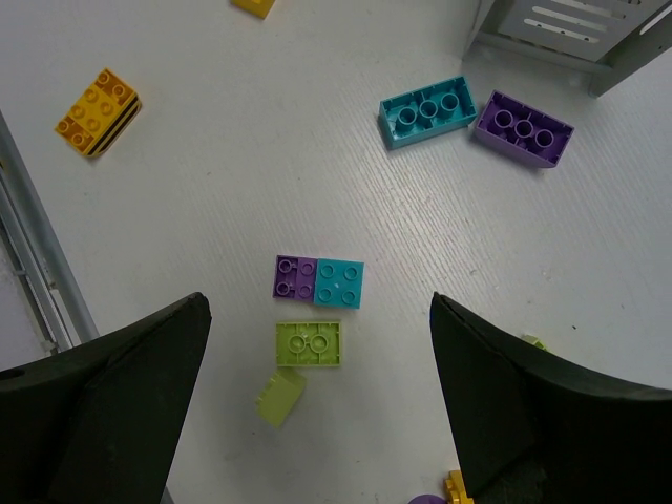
How far from the camera would you say the surface at <222, 323> is? [mm]
Answer: 319 millimetres
Compute the depth of the surface at <162, 104> in camera coordinates. [mm]
Answer: 328 millimetres
Tell me: the surface at <235, 229> or the surface at <162, 407>, which is nearer the camera?
Answer: the surface at <162, 407>
distance from camera to the surface at <423, 242>? [mm]
Answer: 314 millimetres
Give me the range from the camera to the surface at <486, 130>. [mm]
Answer: 306 millimetres
Is the gap between the camera and the surface at <110, 28> smaller than 600 millimetres? Return a boolean.
Answer: true
